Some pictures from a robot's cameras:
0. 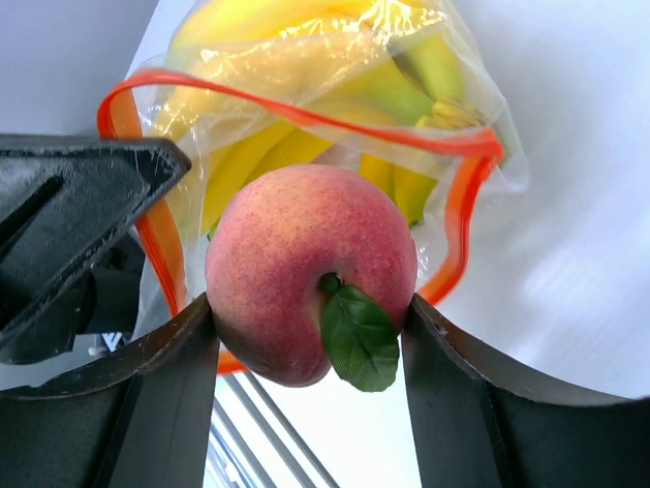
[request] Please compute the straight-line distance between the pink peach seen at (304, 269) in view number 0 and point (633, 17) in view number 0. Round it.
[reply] about 0.24 metres
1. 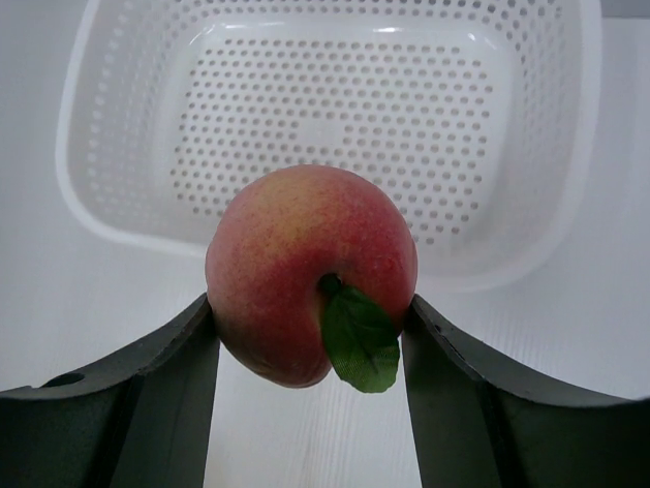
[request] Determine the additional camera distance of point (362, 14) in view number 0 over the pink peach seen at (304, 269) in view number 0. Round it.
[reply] about 0.06 metres
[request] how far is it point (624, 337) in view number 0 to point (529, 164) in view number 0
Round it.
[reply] about 0.10 metres
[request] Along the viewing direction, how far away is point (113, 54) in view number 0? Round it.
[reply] about 0.54 metres
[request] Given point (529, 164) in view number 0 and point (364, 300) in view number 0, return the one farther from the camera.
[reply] point (529, 164) in view number 0
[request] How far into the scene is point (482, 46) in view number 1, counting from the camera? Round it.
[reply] about 0.33 metres
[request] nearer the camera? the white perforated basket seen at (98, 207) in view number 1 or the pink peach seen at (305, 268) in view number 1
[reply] the pink peach
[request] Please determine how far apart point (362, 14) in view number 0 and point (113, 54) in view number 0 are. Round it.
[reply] about 0.50 metres
